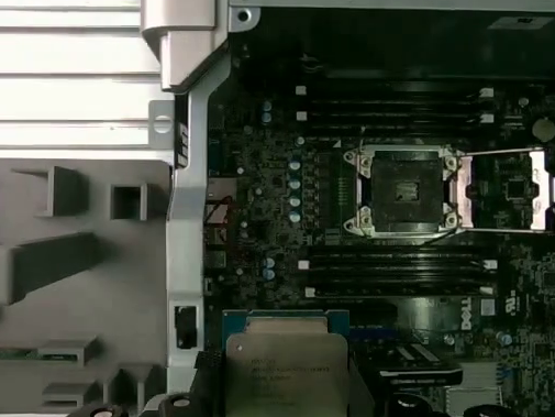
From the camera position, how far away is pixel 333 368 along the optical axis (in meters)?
0.152

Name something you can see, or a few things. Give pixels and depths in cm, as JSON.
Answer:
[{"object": "cpu", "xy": [286, 388], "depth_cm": 15.1}, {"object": "motherboard", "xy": [273, 260], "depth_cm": 34.2}, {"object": "case wall", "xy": [187, 215], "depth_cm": 19.9}]

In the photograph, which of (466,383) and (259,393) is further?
(466,383)

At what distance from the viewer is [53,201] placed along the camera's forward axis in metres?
0.316

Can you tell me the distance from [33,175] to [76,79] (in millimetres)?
89

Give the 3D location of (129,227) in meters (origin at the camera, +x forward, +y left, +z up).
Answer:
(0.357, 0.123, -0.015)

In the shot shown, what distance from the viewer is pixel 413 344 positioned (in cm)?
33.4

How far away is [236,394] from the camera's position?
151 mm

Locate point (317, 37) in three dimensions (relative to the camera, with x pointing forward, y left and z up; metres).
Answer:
(0.257, -0.023, 0.101)

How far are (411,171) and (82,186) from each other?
27.0cm

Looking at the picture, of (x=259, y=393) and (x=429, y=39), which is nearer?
(x=259, y=393)

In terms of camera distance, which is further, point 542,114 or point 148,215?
point 542,114

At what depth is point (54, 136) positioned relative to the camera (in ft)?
1.178

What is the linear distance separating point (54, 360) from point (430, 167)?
0.335 m

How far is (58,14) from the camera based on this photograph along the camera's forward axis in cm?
35.8

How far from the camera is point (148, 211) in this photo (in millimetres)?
329

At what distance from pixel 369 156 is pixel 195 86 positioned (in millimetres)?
183

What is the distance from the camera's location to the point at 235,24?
20.2cm
